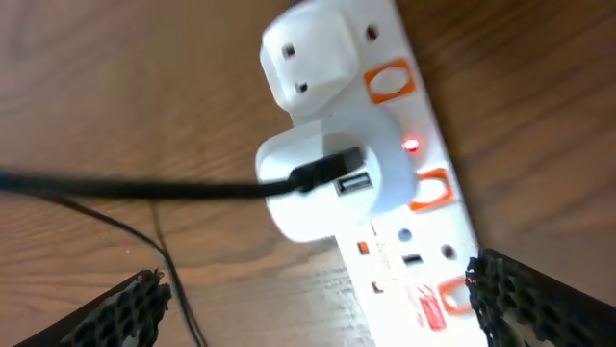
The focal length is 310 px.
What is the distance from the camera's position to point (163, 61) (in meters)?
0.217

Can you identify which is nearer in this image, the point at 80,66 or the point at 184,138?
the point at 184,138

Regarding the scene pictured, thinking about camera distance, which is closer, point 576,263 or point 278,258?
point 576,263

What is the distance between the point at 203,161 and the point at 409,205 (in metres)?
0.143

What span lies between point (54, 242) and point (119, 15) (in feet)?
0.767

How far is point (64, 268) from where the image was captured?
1.024 ft

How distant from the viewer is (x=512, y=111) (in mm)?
148

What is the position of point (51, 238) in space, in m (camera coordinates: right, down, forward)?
(-0.255, 0.067, 0.311)

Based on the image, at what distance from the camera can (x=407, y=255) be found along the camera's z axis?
15.4 centimetres

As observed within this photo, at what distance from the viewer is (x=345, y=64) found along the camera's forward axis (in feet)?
0.476

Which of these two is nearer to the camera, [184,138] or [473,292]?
[473,292]

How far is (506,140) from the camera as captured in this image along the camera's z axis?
151 mm

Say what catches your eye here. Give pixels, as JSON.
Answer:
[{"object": "white adapter", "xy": [327, 188]}, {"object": "small red light", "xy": [413, 145]}]

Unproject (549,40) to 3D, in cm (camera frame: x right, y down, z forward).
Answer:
(10.9, -5.9, 13.8)

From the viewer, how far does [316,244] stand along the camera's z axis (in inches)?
7.90

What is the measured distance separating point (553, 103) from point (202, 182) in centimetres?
20.9

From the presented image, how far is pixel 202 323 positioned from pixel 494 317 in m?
0.234

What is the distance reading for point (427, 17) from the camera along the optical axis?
154 mm
